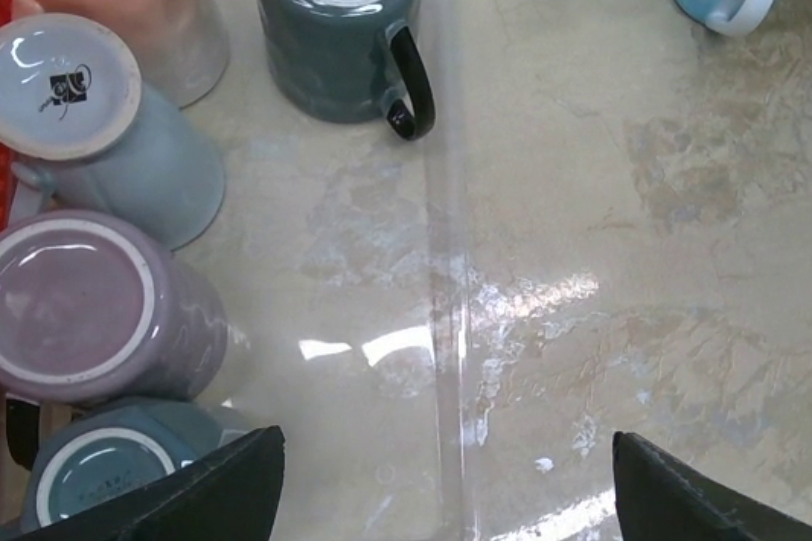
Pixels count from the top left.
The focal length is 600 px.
Prompt: During a left-to-right gripper sweep in the camera's view, is the grey-blue mug located at (342, 52) reached after or before the gripper's present spot? Format: JSON
Response: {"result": "before"}

Prompt: If a rail moved the gripper sideways until it reached the grey-blue mug located at (342, 52), would it carry the gripper left or right in the camera image? Format: JSON
Response: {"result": "left"}

Prompt: Would you disagree or agree that, from the camera's view, the purple mug located at (92, 313) is not on the gripper's right? Format: JSON
Response: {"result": "agree"}

Prompt: Dragging the purple mug located at (92, 313) to the left in the image: away from the centre or toward the centre? Format: JSON
Response: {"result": "away from the centre"}

